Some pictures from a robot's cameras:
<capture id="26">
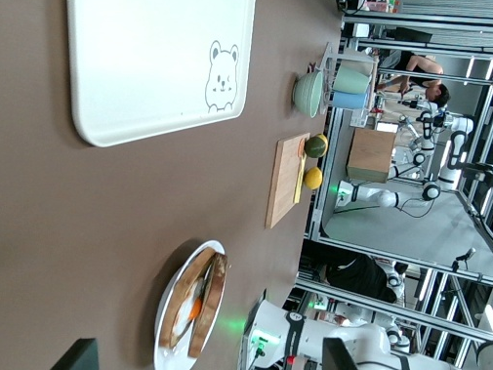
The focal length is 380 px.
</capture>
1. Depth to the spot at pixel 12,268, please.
~287 mm
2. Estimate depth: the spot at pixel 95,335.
~403 mm
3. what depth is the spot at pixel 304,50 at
~1019 mm
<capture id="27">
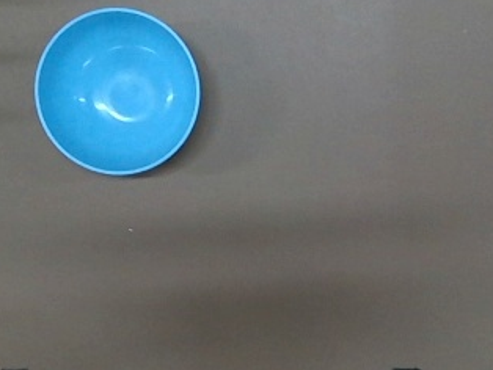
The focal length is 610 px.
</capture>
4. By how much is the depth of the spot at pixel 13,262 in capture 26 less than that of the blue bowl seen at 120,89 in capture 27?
245 mm
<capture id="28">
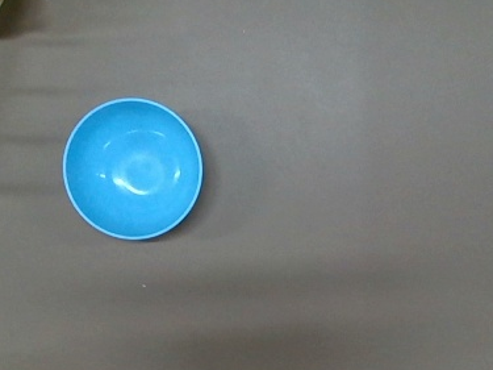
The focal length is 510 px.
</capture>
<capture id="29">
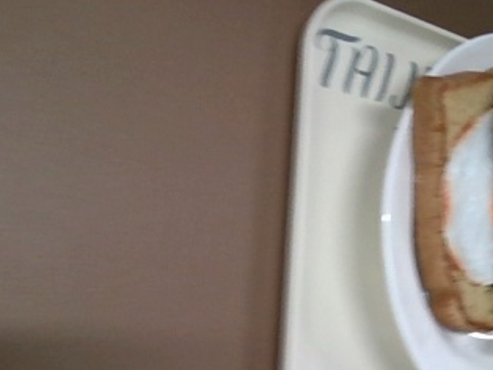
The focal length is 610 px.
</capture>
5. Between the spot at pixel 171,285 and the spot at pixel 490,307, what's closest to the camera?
the spot at pixel 171,285
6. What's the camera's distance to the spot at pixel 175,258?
~261 mm
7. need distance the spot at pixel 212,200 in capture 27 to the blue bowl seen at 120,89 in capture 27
~128 mm
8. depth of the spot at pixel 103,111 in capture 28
~499 mm
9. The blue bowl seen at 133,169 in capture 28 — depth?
~535 mm
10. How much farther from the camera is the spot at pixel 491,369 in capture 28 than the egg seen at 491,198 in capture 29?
248 mm
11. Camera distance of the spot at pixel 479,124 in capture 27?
~534 mm
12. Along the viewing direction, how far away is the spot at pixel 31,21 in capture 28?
~542 mm
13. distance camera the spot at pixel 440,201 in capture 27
~545 mm
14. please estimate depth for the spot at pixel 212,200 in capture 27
~552 mm
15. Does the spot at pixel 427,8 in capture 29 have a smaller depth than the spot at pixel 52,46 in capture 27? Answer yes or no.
yes
